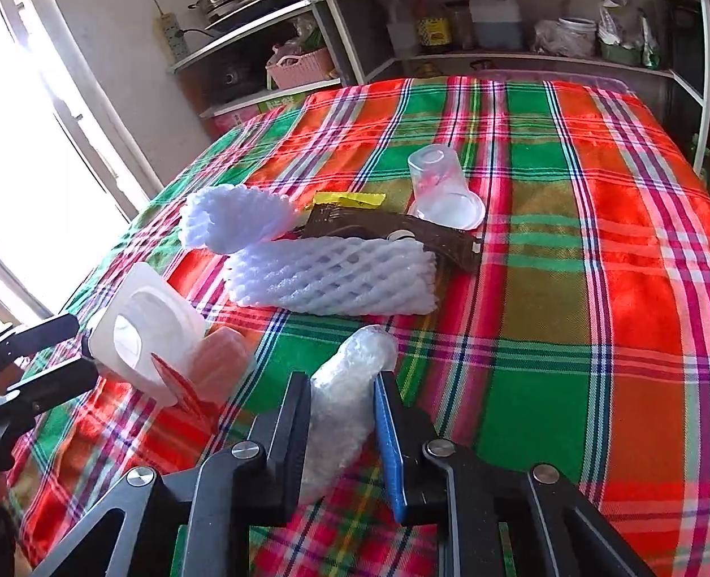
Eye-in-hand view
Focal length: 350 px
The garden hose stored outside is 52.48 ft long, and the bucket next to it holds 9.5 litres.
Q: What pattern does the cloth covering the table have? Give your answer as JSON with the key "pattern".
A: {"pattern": "plaid"}
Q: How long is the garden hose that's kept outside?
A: The garden hose is 52.48 ft long.
Q: If I'm looking through this camera, how far away is the spot at pixel 347,398?
A: 0.114 m
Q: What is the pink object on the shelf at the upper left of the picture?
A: It is a pink basket with some things inside it.
Q: What distance is the plaid tablecloth at pixel 596,256 from the camera at?
A: 0.148 m
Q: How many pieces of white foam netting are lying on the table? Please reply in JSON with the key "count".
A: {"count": 2}
